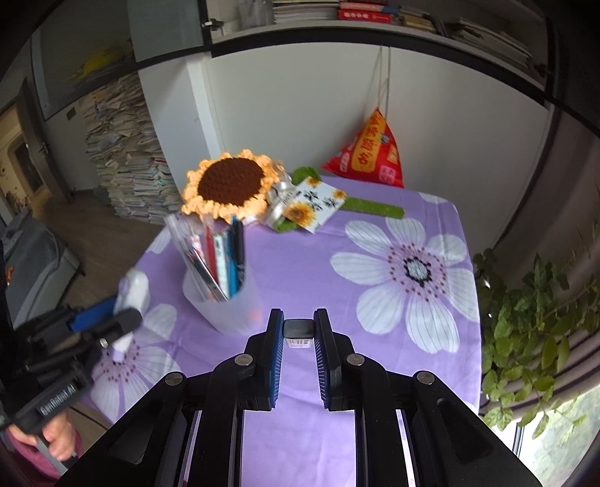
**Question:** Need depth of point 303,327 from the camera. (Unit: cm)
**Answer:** The camera is 11.8 cm from point 303,327.

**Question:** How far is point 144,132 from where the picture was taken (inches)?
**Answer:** I'd estimate 29.4 in.

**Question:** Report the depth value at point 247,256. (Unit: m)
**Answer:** Close to 0.361 m.

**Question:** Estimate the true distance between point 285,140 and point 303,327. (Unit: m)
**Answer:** 0.667 m or so.

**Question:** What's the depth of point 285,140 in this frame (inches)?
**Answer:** It's 25.7 in away.

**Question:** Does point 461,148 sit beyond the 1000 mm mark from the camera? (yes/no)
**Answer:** no

